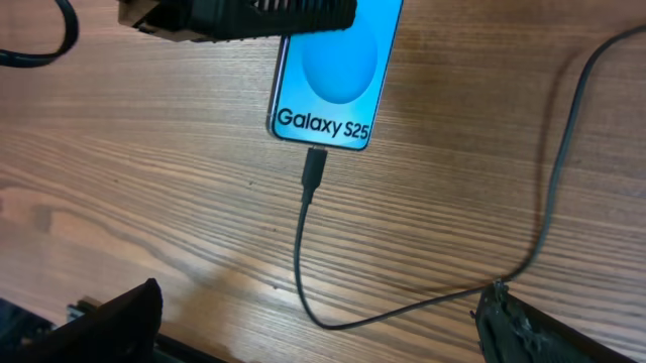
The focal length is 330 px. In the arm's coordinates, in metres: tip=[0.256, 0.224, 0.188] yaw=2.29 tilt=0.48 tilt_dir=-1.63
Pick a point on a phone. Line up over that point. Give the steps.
Phone: at (333, 62)
Spot straight below the gripper: (402, 199)
Gap right in the image ≈ -0.027 m
Gap up in the image ≈ 0.092 m
Image right, in the arm's axes = (cos(yaw), sin(yaw)) = (cos(2.29), sin(2.29)) = (-0.659, 0.752)
Image up, in the arm's axes = (-sin(yaw), cos(yaw)) = (-0.752, -0.659)
Move = gap right · image right + gap up · image up = -0.027 · (-0.659, 0.752) + 0.092 · (-0.752, -0.659) = (-0.051, -0.081) m
Goal = tip + move = (0.256, 0.224) + (-0.051, -0.081) = (0.205, 0.143) m
Length of the move = √((-0.051)² + (-0.081)²) = 0.096 m
Lined up to begin with (within 0.02 m)? 0.096 ≥ 0.02, so no
